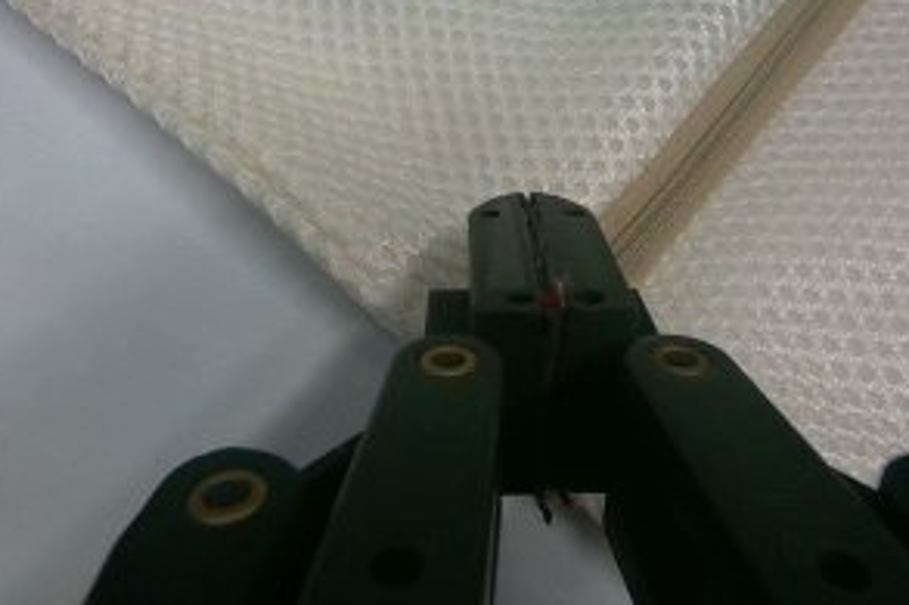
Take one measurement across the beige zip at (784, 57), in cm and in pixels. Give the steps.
Actual span ≈ 1.3 cm
Edges: (756, 35), (805, 74)
Span in pixels = √((805 - 756)² + (74 - 35)²) = 63 px
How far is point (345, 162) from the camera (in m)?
0.118
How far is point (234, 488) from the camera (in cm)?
6.0
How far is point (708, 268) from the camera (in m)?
0.107
